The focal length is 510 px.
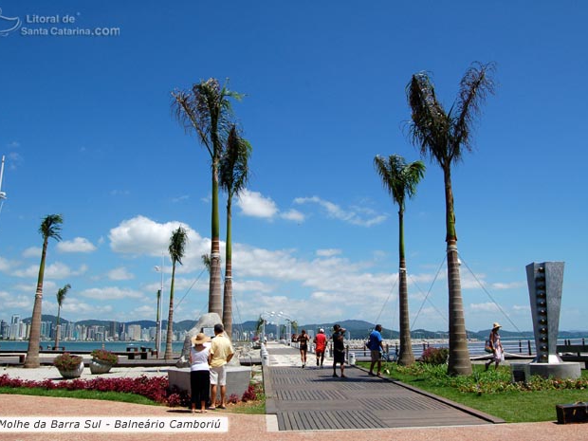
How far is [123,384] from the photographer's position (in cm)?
1271

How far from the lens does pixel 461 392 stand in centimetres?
1209

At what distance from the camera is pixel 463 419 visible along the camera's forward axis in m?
9.09

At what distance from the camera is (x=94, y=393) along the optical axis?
1236cm

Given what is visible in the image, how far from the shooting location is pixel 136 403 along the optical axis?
35.9 ft

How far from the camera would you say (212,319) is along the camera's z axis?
13558mm

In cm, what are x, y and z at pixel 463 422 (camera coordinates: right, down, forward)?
(295, 351, 882)

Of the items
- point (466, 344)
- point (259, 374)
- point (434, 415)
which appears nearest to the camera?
point (434, 415)

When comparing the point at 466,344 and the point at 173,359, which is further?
the point at 173,359

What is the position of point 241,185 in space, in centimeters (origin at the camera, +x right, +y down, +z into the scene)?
(-227, -152, 2211)

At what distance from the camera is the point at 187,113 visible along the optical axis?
17415 mm

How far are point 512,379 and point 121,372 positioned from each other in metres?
14.9

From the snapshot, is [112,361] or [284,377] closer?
[284,377]

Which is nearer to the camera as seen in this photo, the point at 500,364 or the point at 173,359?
the point at 500,364

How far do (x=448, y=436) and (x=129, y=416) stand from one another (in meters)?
5.43

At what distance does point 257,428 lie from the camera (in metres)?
8.34

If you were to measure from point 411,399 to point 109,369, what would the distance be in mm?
13159

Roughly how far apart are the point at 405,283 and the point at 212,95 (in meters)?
10.3

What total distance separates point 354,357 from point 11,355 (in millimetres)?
23290

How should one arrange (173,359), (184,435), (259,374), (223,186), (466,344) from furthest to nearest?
(173,359) → (223,186) → (259,374) → (466,344) → (184,435)

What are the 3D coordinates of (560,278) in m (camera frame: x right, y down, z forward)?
(7.33, 1.59, 13.92)

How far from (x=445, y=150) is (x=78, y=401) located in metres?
12.4

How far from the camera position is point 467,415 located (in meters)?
9.46
